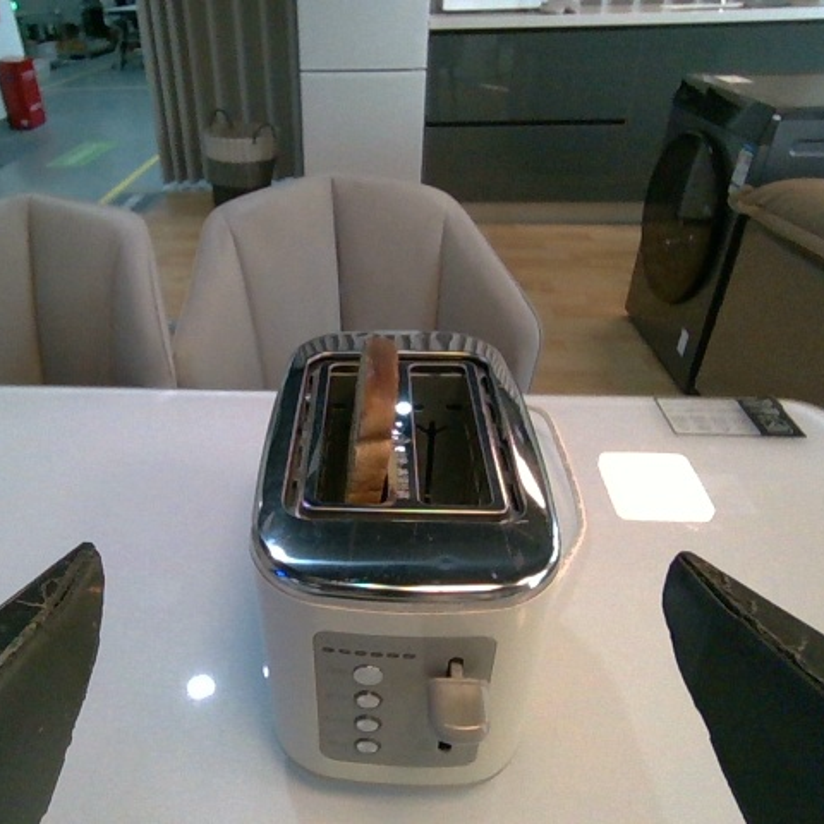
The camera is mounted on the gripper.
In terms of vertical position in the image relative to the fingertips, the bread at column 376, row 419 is further up.
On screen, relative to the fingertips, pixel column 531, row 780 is lower.
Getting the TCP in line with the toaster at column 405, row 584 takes 0.026m right and 0.143m down.
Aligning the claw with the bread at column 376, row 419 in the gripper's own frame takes 0.018m right and 0.112m down.
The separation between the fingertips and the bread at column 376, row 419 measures 0.265m.
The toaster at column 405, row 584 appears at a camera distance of 0.299m.
